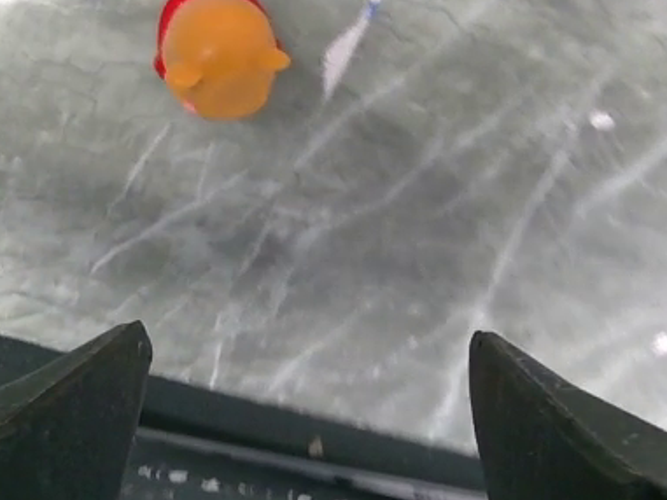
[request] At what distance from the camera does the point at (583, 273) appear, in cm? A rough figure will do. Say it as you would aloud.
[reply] twenty-four centimetres
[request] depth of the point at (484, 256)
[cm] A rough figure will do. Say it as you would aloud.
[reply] twenty-three centimetres
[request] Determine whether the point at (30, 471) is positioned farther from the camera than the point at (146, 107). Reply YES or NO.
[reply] NO
